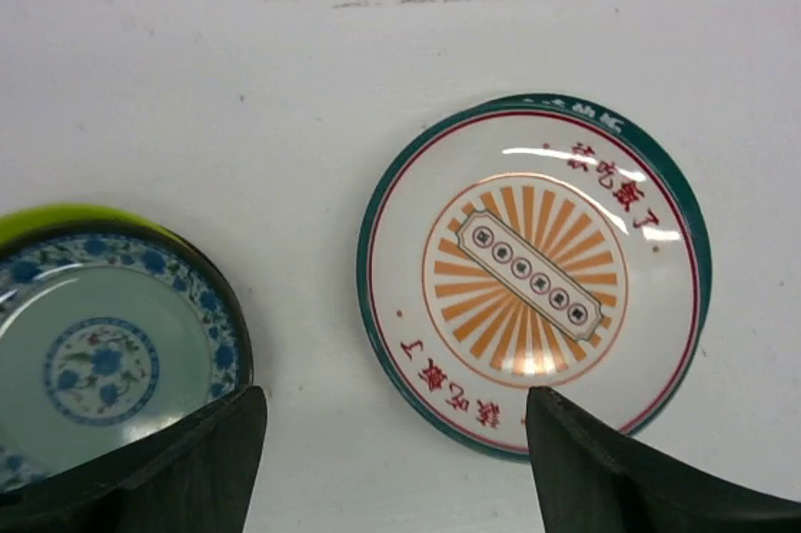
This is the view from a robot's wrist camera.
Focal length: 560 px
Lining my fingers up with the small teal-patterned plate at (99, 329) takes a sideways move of 148 mm left.
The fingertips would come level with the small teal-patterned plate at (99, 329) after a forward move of 92 mm.
